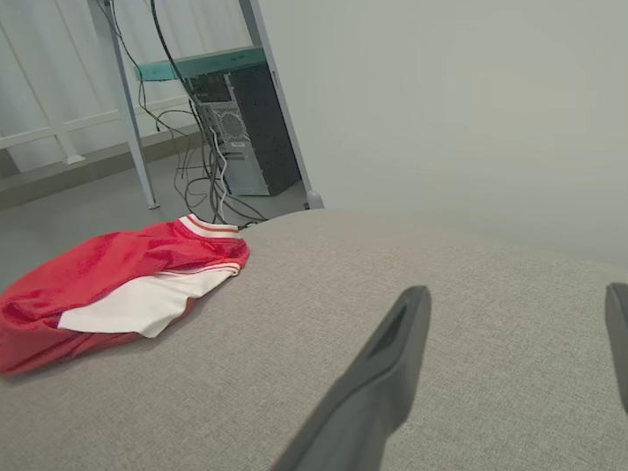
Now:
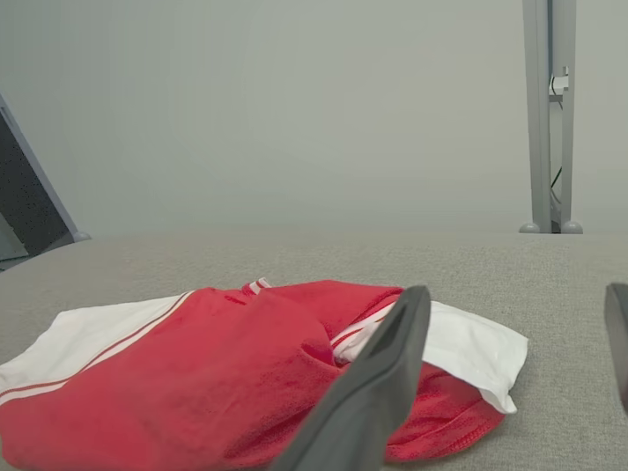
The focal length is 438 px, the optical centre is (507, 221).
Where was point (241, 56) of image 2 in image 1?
[480, 42]
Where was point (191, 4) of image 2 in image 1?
out of view
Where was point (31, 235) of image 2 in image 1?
[273, 178]
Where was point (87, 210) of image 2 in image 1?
[322, 171]
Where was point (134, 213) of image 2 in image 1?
[358, 180]
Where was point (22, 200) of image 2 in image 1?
[273, 147]
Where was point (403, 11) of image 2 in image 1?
out of view
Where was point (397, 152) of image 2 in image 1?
[622, 162]
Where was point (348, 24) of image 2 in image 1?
[600, 13]
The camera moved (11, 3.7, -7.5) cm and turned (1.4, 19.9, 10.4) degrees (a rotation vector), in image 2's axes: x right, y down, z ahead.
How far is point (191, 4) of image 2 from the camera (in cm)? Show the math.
Same point in image 1: out of view, so can't triangulate
Depth ~ 66.5 cm
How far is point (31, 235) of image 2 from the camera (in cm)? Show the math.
Same point in image 1: (273, 178)
Lens distortion: too large to triangulate
Depth ~ 137.9 cm
